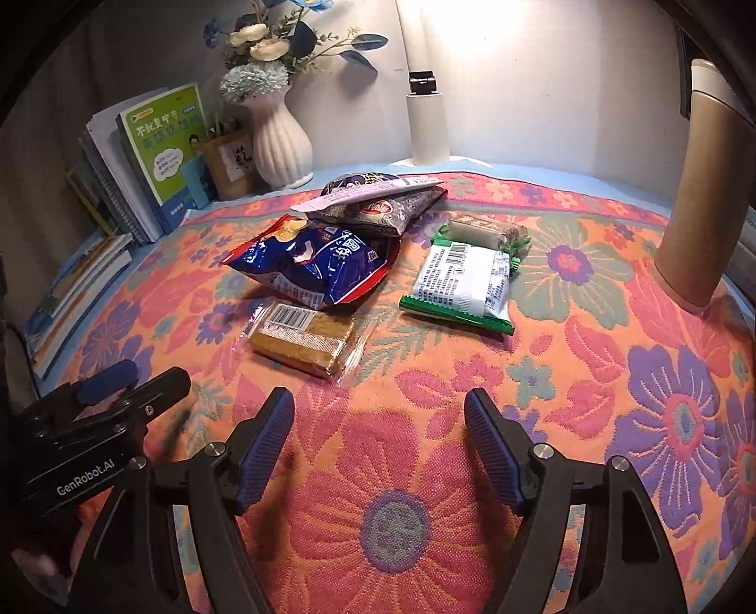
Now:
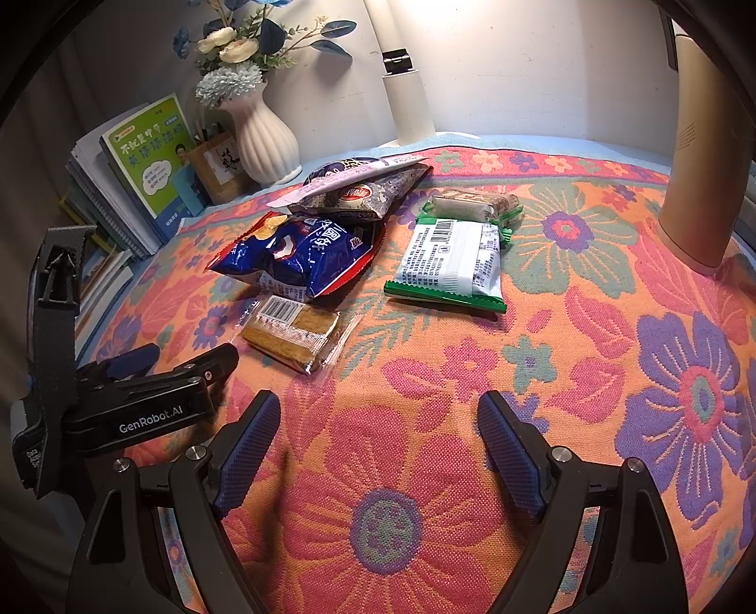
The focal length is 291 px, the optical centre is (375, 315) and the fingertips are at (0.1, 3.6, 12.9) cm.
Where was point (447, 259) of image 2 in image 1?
[462, 280]
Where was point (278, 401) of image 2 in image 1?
[292, 400]
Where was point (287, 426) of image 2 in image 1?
[299, 428]
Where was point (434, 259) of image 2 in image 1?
[450, 280]
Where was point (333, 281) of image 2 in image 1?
[351, 290]
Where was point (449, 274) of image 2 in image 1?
[463, 295]
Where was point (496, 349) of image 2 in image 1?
[502, 367]
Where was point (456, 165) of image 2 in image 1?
[470, 191]
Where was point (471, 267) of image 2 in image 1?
[483, 290]
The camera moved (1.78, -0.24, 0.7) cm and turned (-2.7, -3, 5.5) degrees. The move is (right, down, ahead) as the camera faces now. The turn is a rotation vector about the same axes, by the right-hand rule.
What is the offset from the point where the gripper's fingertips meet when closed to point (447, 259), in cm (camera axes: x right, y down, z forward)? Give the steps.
Match in image 1: (462, 280)
Lens distortion: small
Corrected for the turn = (462, 280) rotated by (2.7, 3, -5.5) degrees = (475, 256)
Disparity in x = 475 - 447 = 28 px
Pixels from centre = 475 - 375 = 100 px
Depth = (focal length × move right - pixels from centre × move ahead) / disparity = (291 × 1.78 - 100 × 0.7) / 28 = (517.98 - 70) / 28 = 447.98 / 28 = 16.0 cm
Right of the camera ≈ 4.1 cm
Down from the camera ≈ -3.2 cm
Offset = (right, down, depth) - fingertips = (4.1, -3.2, 16.0) - (0.1, 3.6, 12.9) = (4.0, -6.8, 3.1) cm
Between the fingers? no
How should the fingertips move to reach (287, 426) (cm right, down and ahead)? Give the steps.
Match in image 1: (299, 428)
Lens distortion: too large to triangulate
Depth ≈ 13.5 cm
Right of the camera ≈ -4.4 cm
Down from the camera ≈ 5.6 cm
Offset = (right, down, depth) - fingertips = (-4.4, 5.6, 13.5) - (0.1, 3.6, 12.9) = (-4.5, 2.0, 0.6) cm
Between the fingers? no
